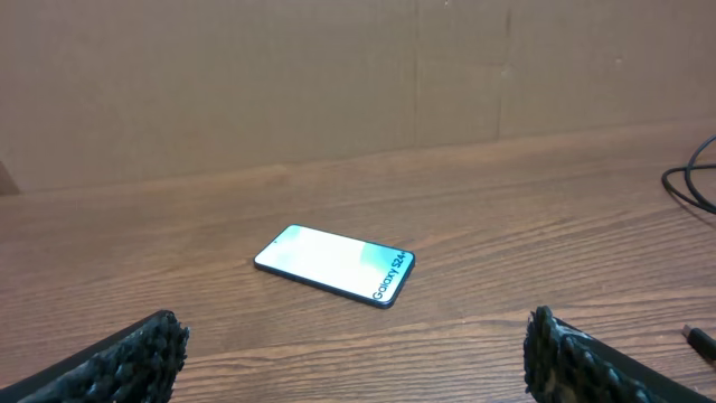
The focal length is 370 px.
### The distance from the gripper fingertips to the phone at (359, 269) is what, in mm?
263 millimetres in a straight line.

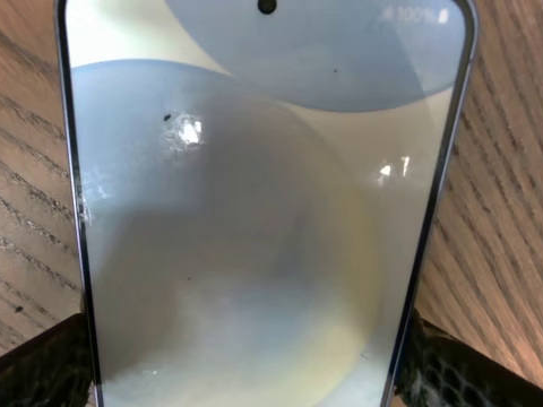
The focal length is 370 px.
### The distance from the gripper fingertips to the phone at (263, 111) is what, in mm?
57 millimetres in a straight line.

